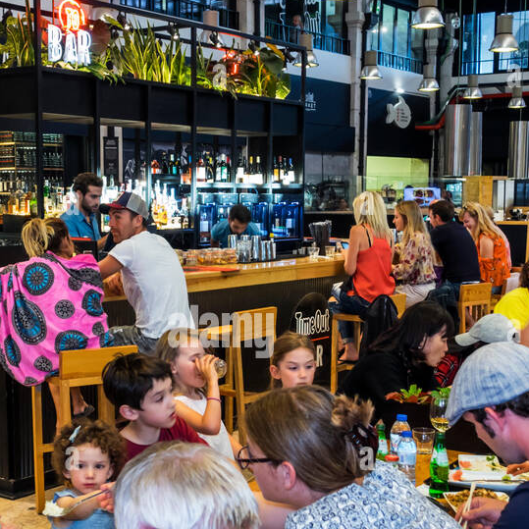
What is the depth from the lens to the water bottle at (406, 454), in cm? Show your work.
Edges: (412, 430), (412, 484)
Actual span across the view ≈ 19.8 cm
Span in pixels = 484 - 430 = 54 px
Focal length ≈ 950 px
Depth = focal length * actual span / span in pixels = 950 * 19.8 / 54 = 348.3 cm
